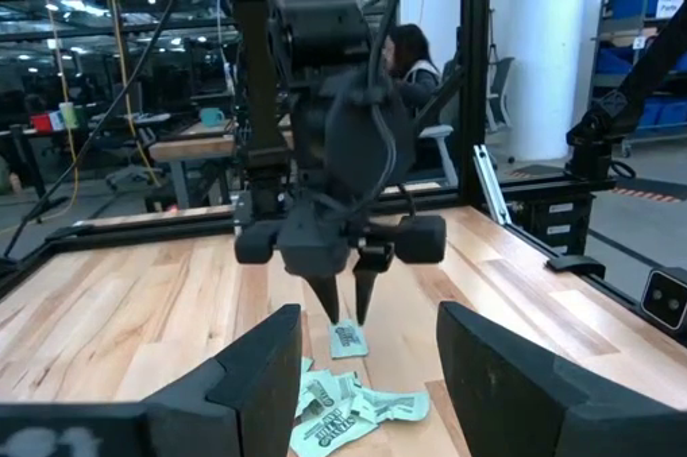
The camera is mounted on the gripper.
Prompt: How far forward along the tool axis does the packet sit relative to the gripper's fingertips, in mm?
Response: Approx. 272mm

